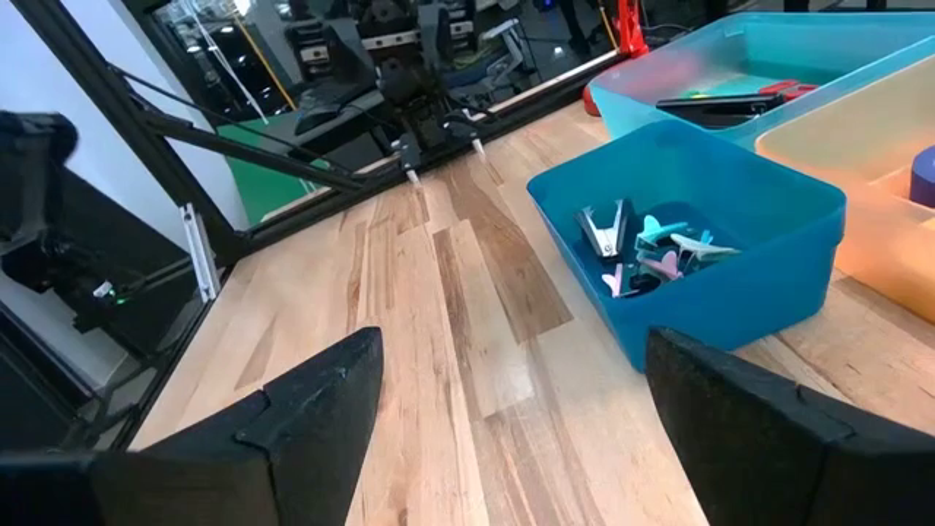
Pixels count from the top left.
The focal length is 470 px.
left or right of the jaws: the blue bin at (x=693, y=180) The answer is right.
How far away from the viewer does the blue bin at (x=693, y=180) sit in millimetres? It's about 363 millimeters away.
